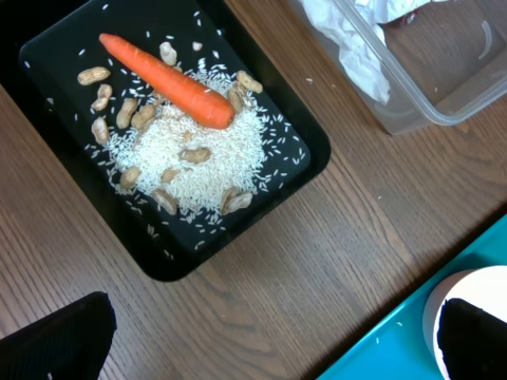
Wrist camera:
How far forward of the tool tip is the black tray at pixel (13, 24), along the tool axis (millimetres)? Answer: around 257 millimetres
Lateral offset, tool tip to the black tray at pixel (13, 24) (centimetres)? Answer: left 22.9 centimetres
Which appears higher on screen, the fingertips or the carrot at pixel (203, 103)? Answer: the carrot at pixel (203, 103)
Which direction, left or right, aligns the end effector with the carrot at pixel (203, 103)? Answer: left
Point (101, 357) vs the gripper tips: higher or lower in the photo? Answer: lower
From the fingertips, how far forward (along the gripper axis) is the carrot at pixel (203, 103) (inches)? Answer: around 8.6 inches
